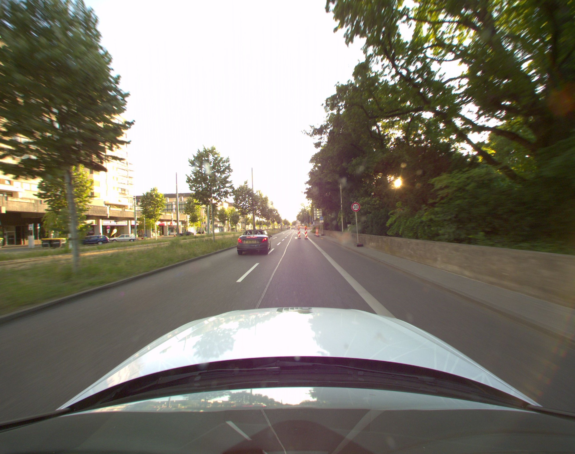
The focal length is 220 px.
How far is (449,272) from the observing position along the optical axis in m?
6.08

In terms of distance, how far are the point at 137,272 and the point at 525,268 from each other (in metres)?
9.66

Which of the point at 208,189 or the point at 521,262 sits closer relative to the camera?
the point at 521,262

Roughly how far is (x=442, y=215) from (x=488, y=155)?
2.43 meters

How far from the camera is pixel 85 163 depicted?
19.9ft

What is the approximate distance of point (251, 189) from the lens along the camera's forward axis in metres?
25.8

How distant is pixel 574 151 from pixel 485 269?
103 inches

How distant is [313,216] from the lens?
2309 inches

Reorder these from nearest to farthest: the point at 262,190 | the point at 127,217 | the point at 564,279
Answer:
the point at 564,279 < the point at 262,190 < the point at 127,217

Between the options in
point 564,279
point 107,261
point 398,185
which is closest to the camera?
point 564,279

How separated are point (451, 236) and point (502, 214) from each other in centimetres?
200

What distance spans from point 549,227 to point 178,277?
9.96 meters

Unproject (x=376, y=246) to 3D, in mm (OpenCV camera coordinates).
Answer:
(4664, 1111, 11799)

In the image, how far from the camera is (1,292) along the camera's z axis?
4.46m

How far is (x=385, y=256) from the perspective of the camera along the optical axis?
9.44 m

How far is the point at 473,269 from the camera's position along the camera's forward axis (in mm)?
5275

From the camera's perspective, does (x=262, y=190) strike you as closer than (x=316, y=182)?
No

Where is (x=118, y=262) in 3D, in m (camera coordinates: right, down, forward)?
(-6.43, 1.36, 7.98)

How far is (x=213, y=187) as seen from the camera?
585 inches

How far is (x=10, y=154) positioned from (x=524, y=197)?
12.7 meters

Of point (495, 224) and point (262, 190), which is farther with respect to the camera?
point (262, 190)

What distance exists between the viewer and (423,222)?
8.72 meters

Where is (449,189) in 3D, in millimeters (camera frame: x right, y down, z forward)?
(5305, -1199, 7200)
